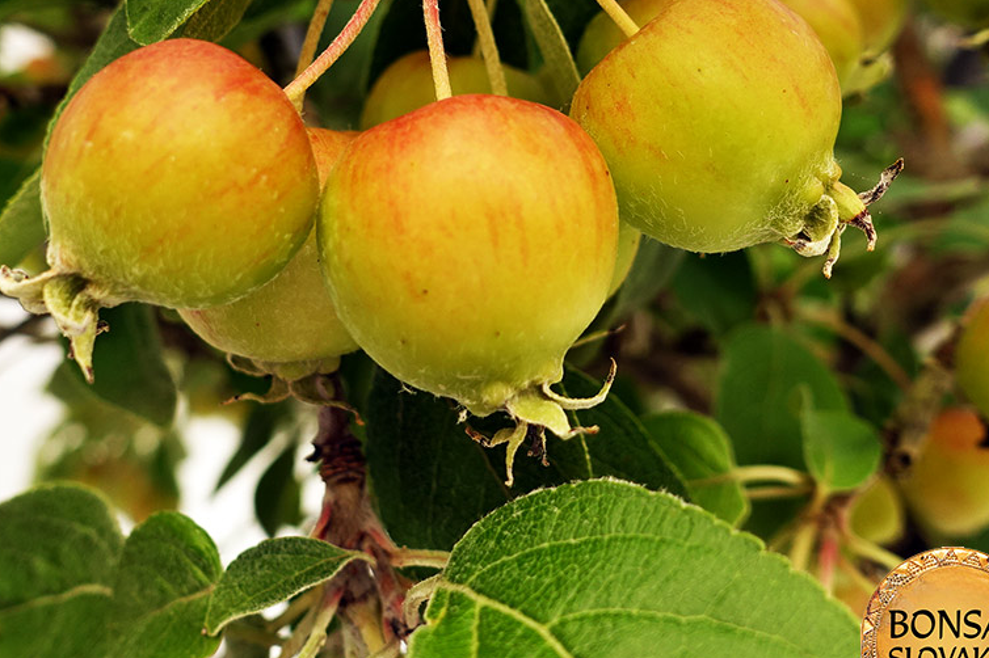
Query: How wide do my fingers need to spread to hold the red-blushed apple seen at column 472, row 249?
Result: 27mm
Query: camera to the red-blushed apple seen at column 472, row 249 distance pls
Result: 141mm
